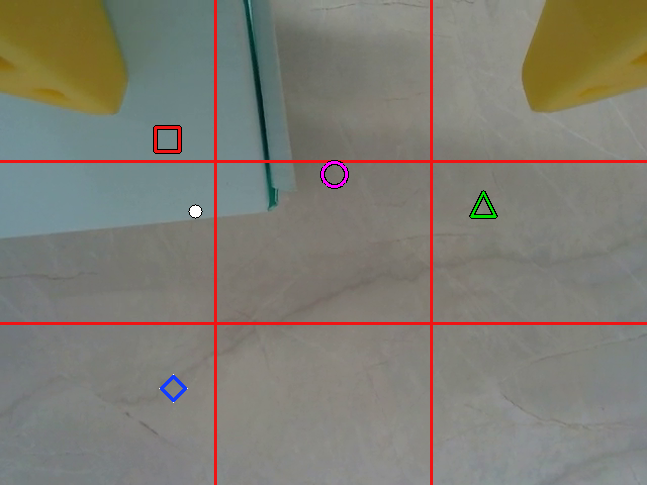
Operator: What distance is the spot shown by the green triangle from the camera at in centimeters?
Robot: Approx. 16.6cm.
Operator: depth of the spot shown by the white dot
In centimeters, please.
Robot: Approx. 11.4cm.
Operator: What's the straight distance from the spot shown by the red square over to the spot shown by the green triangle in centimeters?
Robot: Approx. 12.4cm.
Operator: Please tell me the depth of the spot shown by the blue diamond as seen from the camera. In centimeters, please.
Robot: Approx. 17.1cm.
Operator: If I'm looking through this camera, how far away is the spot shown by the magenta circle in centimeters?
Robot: Approx. 15.9cm.
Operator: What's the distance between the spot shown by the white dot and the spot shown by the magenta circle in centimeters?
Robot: Approx. 6.3cm.
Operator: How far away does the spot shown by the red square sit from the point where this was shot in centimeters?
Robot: Approx. 10.2cm.
